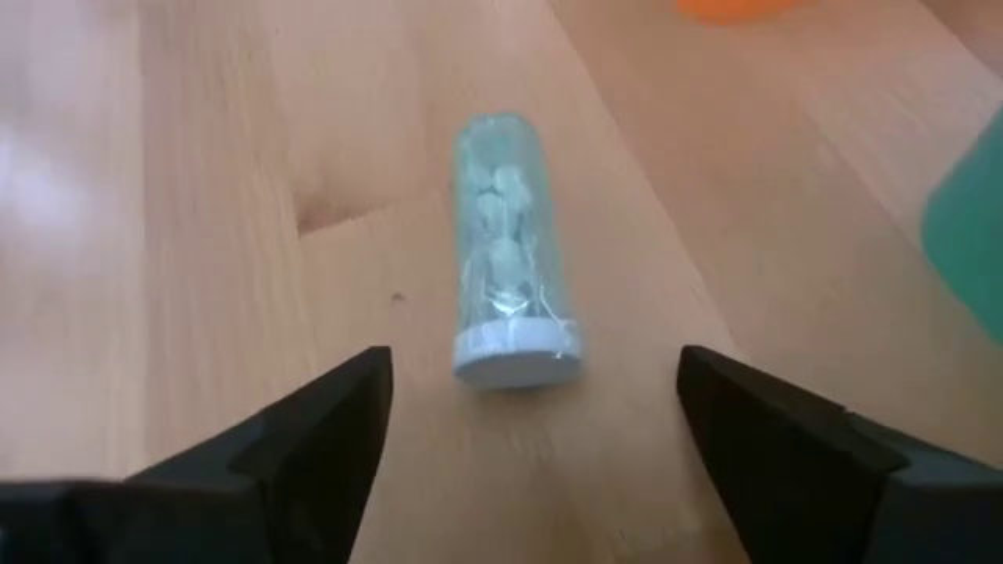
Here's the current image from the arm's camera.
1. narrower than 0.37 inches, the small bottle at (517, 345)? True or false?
False
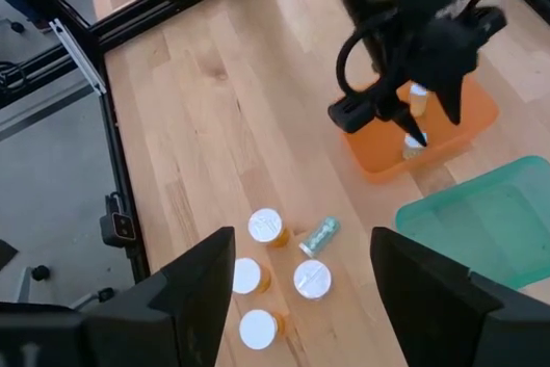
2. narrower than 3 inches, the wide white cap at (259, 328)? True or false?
True
